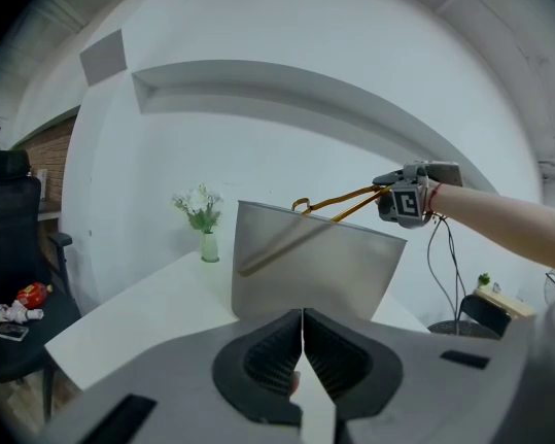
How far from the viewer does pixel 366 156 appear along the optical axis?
0.580 m

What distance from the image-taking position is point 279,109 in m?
0.570

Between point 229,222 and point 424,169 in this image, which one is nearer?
point 424,169

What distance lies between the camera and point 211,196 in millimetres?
483

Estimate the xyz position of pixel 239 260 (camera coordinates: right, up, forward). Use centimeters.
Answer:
(-6.8, -6.6, 26.8)

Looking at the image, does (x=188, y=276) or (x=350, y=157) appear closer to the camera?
(x=188, y=276)

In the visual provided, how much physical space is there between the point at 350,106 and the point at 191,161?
0.708 metres

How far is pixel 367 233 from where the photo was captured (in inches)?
9.65

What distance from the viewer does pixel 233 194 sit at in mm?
626

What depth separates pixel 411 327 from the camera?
0.940 ft

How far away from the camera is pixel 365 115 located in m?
0.550

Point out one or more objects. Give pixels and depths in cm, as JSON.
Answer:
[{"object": "container", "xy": [313, 270], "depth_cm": 26.0}]

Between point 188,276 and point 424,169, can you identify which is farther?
point 188,276

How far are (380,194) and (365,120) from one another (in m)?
0.510

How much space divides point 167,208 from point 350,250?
0.752 meters

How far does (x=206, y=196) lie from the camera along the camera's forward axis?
0.456 meters

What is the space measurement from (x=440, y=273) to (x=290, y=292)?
3.617 feet

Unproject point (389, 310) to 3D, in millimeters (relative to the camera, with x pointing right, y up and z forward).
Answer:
(350, -283, 372)
